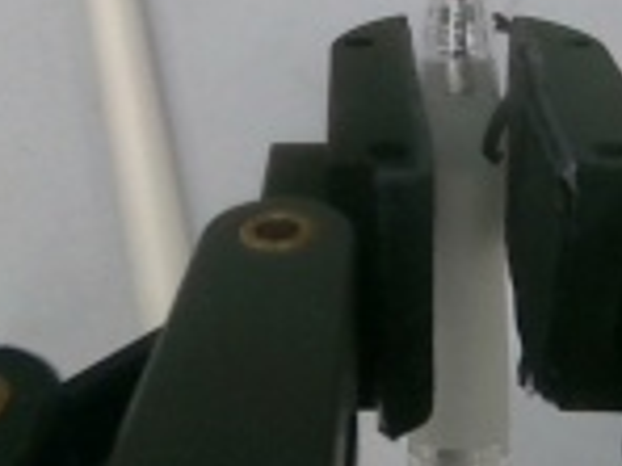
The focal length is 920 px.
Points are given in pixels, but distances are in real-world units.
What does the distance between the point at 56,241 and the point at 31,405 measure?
0.478 feet

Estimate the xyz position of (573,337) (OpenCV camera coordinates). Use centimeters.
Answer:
(2.5, 1.0, 8.5)

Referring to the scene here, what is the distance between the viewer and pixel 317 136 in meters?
0.20

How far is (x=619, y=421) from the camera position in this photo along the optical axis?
0.17m

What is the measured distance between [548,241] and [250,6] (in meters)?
0.14

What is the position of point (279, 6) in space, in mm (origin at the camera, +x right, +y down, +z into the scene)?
(-7, -53, 211)

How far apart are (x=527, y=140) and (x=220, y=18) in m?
0.14

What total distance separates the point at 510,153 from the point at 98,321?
12.5 centimetres

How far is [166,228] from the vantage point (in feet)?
0.64

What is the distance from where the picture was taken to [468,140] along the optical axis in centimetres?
9.9

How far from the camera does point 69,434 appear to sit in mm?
69

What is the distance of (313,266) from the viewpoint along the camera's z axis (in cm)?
7.6

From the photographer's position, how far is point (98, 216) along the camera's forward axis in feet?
0.68

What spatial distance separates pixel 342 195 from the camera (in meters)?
0.09

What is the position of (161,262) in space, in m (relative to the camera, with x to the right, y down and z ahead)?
(-0.030, 0.006, 0.192)

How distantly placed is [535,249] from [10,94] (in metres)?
0.16

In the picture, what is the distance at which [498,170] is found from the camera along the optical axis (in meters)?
0.10
